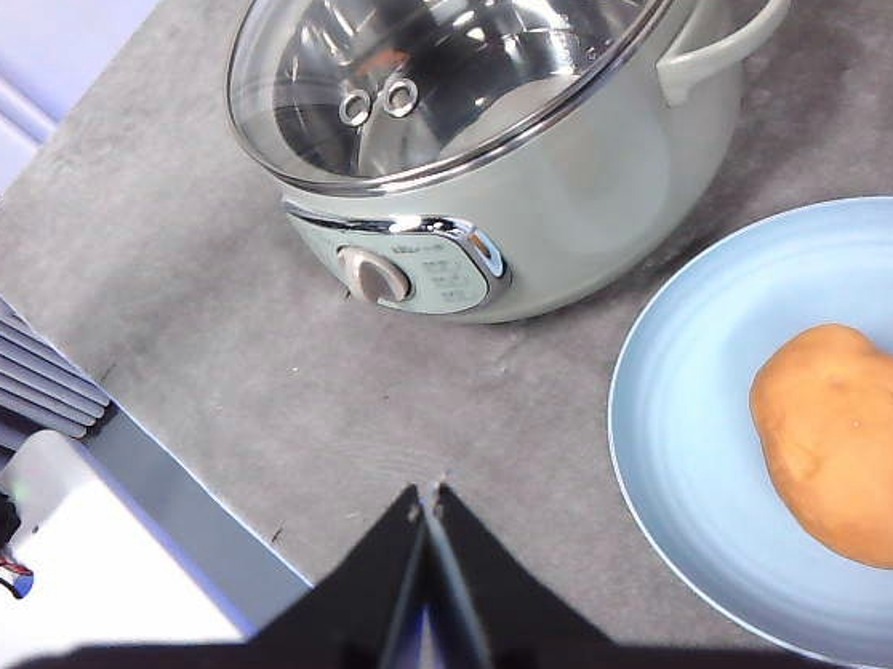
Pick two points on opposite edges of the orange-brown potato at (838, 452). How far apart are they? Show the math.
Real size ~ 8.5 cm
Edge pixels: (838, 325), (838, 551)
Size in the image = 551 - 325 = 226 px
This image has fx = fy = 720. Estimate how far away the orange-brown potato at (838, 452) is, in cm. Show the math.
Distance from the camera = focal length * real size / size in the image = 720 * 8.5 / 226 = 27.1 cm
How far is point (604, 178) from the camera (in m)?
0.308
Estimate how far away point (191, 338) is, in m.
0.520
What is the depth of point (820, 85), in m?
0.389
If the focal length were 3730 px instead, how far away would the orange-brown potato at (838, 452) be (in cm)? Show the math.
Distance from the camera = focal length * real size / size in the image = 3730 * 8.5 / 226 = 140.3 cm
